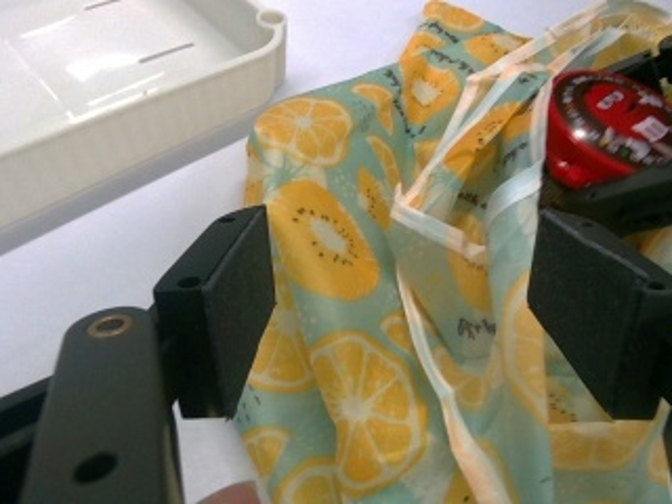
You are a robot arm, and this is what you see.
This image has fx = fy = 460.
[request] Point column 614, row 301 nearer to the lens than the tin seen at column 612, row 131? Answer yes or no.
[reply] Yes.
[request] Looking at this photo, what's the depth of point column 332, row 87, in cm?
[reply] In this image, the depth of point column 332, row 87 is roughly 21.6 cm.
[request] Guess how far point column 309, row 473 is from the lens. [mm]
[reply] Measured from the camera, point column 309, row 473 is 147 mm away.
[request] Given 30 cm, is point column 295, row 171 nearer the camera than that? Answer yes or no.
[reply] Yes.
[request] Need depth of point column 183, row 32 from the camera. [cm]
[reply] The depth of point column 183, row 32 is 28.9 cm.
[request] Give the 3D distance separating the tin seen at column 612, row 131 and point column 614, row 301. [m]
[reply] Straight-line distance, the tin seen at column 612, row 131 to point column 614, row 301: 0.118 m.
